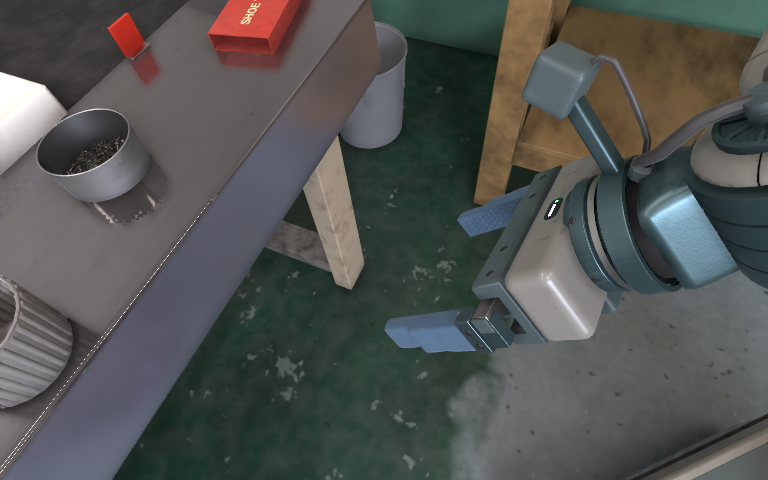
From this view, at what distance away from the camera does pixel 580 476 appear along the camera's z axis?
87.7 cm

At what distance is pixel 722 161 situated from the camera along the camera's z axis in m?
0.173

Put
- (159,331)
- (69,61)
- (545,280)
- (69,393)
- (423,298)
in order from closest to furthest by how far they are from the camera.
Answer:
(545,280) < (69,393) < (159,331) < (69,61) < (423,298)

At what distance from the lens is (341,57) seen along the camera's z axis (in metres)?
0.561

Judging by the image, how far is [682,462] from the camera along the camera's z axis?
0.691 m

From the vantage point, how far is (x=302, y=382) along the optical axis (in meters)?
1.005

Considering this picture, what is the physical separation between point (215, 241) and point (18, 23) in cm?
45.9

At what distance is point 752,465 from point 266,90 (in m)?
0.823

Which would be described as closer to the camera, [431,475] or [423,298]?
[431,475]

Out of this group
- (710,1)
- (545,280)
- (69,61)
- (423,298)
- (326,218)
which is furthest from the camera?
(710,1)

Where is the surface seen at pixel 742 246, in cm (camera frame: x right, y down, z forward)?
(14.4, 0.3, 18.3)

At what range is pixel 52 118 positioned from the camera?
484 millimetres

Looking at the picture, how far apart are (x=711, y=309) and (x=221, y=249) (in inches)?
42.80

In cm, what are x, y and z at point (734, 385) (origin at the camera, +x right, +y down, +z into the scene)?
(72.9, 30.3, 94.5)

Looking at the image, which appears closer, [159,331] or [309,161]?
[159,331]

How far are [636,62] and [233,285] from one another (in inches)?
44.10

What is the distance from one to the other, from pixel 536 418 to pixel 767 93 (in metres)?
0.898

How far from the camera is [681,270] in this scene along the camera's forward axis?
20.8 centimetres

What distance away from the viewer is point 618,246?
0.679 ft

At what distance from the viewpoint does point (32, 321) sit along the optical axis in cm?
31.0

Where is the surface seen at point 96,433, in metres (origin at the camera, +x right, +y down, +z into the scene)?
(-0.235, 0.158, 0.371)

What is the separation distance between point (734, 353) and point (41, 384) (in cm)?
120.4

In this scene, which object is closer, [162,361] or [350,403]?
[162,361]
